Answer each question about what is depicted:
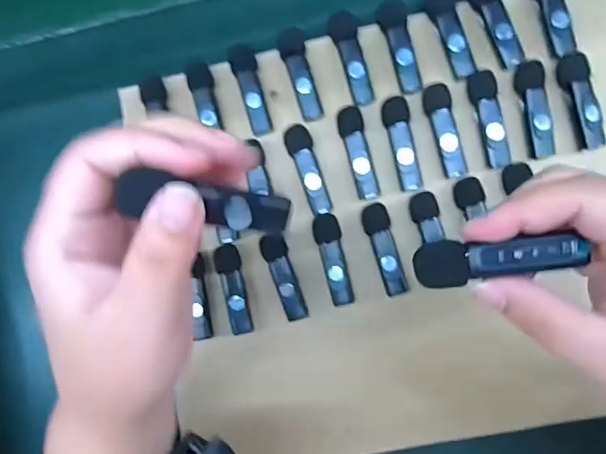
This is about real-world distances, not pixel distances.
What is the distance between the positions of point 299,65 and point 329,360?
21.6cm

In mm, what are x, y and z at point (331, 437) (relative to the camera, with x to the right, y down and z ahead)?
(21, 157, 352)

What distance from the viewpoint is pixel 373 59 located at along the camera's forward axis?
1.174 feet

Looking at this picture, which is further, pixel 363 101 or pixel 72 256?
pixel 363 101

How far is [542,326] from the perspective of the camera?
7.50 inches

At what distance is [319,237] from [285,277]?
3.7 cm

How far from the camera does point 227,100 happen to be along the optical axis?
0.364m

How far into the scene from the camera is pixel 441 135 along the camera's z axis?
0.347 meters

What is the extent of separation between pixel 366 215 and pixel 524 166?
0.356ft

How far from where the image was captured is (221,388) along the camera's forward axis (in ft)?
1.096

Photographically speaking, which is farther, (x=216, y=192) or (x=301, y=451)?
(x=301, y=451)

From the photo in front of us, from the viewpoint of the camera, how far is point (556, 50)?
35.0 centimetres

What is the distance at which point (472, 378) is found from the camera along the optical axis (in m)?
0.361

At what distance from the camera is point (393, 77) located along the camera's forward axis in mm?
356

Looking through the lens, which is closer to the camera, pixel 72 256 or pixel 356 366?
pixel 72 256

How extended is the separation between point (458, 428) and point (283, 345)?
143 mm

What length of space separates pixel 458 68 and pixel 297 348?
228 millimetres

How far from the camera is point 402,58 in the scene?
0.355 meters

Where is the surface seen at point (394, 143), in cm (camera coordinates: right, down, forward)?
(6.2, -5.6, 35.0)

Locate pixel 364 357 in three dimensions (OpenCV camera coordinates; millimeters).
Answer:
(47, 101, 371)
